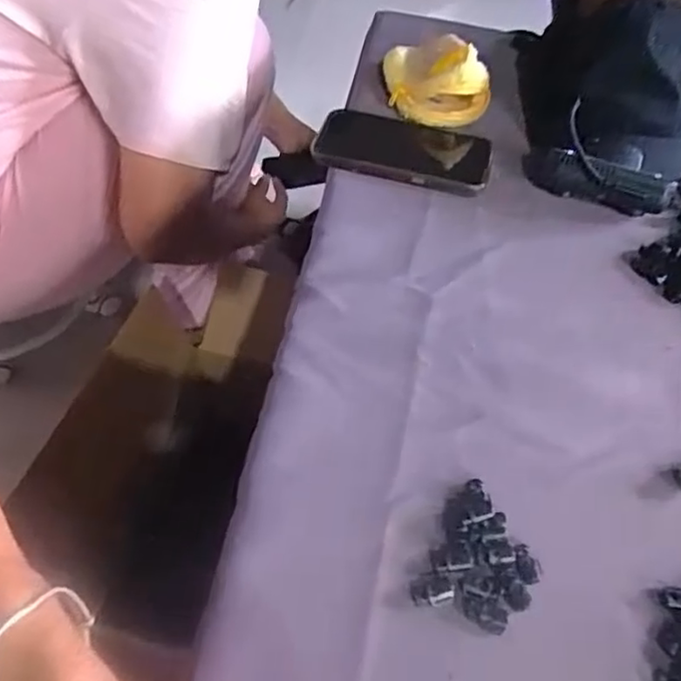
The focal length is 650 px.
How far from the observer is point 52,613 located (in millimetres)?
252

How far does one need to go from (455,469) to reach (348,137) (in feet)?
1.14

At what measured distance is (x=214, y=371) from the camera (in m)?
0.83

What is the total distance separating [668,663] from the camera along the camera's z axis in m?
0.32

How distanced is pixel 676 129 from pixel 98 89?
1.774 feet

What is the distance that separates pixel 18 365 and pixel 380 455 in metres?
0.77

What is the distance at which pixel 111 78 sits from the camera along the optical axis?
0.65 metres

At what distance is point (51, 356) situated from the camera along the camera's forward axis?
3.250 feet

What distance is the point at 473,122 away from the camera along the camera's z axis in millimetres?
601

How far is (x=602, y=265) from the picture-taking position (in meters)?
0.50

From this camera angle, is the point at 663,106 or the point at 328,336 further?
the point at 663,106

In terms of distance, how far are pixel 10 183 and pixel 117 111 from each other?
15.3 centimetres

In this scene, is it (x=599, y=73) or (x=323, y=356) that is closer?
(x=323, y=356)

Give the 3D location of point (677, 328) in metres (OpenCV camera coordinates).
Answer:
(0.242, -0.009, 0.462)

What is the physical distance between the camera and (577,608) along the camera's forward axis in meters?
0.34

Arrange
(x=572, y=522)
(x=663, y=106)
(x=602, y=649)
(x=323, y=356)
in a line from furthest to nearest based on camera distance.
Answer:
(x=663, y=106) > (x=323, y=356) > (x=572, y=522) > (x=602, y=649)

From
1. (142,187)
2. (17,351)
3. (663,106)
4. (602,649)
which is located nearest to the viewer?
(602,649)

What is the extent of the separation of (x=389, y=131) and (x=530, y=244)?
0.17 meters

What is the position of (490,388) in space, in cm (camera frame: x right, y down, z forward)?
(9.7, 3.1, 42.0)

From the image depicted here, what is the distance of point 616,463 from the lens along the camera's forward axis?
38.9 centimetres

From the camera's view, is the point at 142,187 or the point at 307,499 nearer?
the point at 307,499

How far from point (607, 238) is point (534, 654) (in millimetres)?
329

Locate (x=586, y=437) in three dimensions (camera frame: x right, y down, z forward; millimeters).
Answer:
(153, 60, 400)
